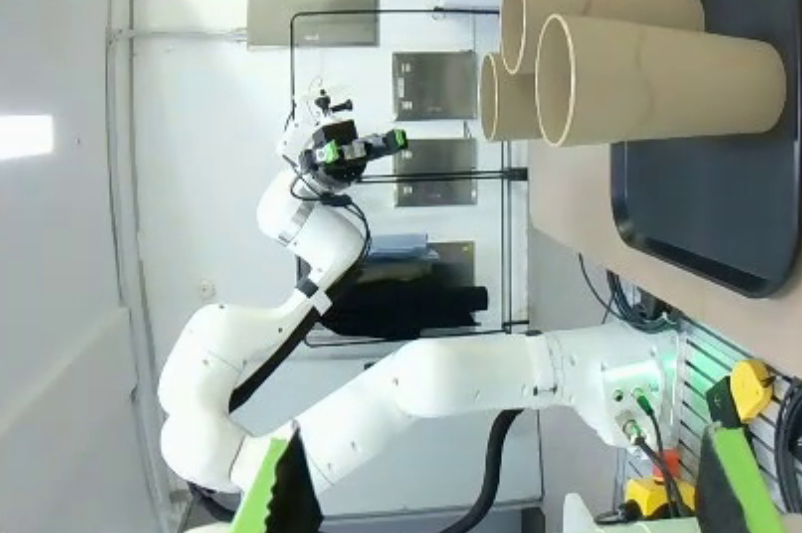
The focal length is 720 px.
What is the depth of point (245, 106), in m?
4.047
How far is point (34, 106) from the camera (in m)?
2.730
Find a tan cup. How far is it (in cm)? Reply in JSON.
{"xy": [615, 80], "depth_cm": 42.4}
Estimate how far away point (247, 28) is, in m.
3.991
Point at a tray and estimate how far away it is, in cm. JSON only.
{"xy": [709, 203], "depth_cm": 57.7}
